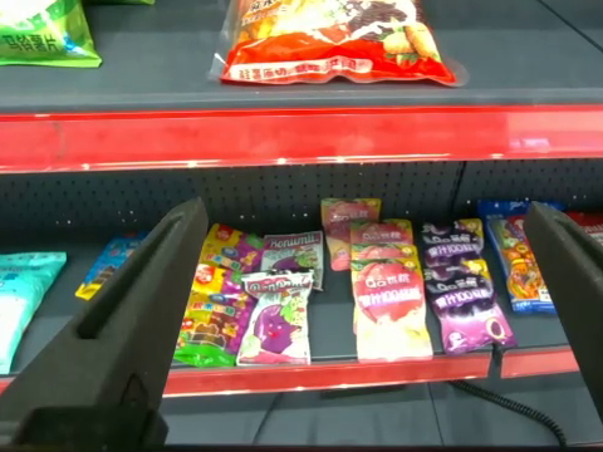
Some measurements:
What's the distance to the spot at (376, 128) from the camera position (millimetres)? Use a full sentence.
The spot at (376, 128) lies at roughly 301 millimetres from the camera.
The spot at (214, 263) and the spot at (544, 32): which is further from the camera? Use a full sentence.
As for the spot at (214, 263) and the spot at (544, 32), the farther away is the spot at (214, 263).
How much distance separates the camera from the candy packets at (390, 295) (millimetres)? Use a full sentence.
From the viewpoint of this photo, the candy packets at (390, 295) are 637 millimetres away.
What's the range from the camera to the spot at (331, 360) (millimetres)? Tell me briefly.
The camera depth at the spot at (331, 360) is 603 millimetres.
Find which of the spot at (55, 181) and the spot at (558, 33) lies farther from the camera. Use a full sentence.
Between the spot at (55, 181) and the spot at (558, 33), the one lying at greater depth is the spot at (55, 181).
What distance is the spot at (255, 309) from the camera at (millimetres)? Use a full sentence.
The camera sees the spot at (255, 309) at a depth of 632 millimetres.
